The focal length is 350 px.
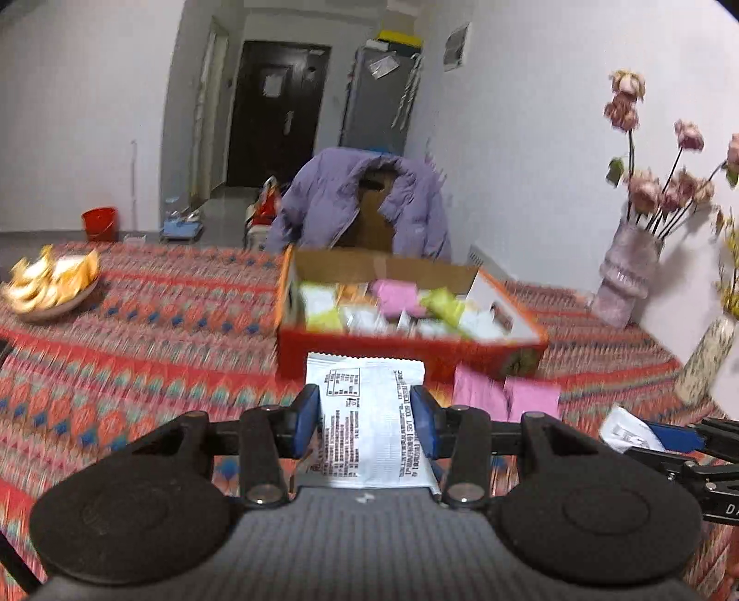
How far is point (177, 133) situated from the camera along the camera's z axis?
91.48 inches

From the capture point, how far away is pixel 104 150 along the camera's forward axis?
6.256 feet

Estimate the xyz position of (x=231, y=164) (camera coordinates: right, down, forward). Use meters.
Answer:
(-1.837, -1.940, 4.127)

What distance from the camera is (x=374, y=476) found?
11.5 cm

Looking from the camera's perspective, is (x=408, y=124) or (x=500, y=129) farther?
(x=408, y=124)

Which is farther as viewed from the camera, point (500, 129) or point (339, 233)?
point (500, 129)

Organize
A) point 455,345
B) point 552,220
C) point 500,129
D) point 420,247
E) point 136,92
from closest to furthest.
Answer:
point 455,345
point 552,220
point 420,247
point 500,129
point 136,92

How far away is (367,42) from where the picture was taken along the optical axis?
2.29 metres

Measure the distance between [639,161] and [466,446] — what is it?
3.250 feet

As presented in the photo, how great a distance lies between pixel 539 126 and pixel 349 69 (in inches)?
144.40

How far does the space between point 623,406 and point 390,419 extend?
47.5 cm

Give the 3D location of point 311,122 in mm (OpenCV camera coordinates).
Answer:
(-732, -2446, 4047)

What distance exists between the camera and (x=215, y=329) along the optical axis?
0.41 metres

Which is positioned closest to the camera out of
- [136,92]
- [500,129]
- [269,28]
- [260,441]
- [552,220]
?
[260,441]

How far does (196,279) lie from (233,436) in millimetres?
481

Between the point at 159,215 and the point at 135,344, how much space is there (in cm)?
251.7

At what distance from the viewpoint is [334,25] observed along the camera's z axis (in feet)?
10.93

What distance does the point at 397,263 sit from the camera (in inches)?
21.66

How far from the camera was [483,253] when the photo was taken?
148.6 centimetres

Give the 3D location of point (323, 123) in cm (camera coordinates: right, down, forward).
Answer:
(-57.4, -243.3, 406.8)

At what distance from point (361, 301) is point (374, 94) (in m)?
2.71

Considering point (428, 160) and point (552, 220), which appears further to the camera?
point (428, 160)

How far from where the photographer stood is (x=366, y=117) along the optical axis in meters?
2.62
